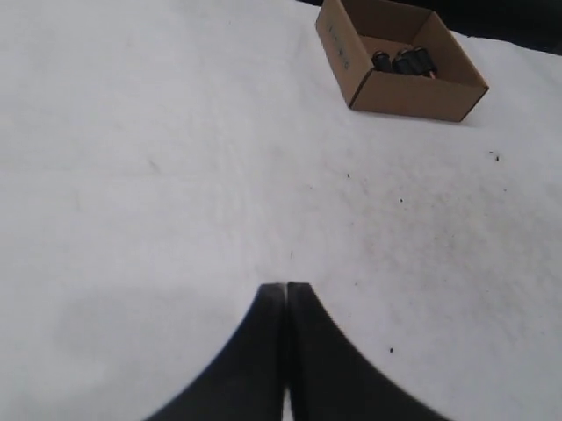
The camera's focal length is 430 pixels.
How far is the point at 313,316 from me, looking through this camera, in centimetres?
Answer: about 9.4 centimeters
How far do you reckon the point at 421,18 is from the point at 231,30, in centimetres?
Answer: about 24.4 centimeters
Could you estimate how far the point at 231,30 is from the camera, in centimetres?
Answer: about 47.4 centimeters
Need the closer of the point at 326,136 and the point at 117,359 to the camera.
Answer: the point at 117,359
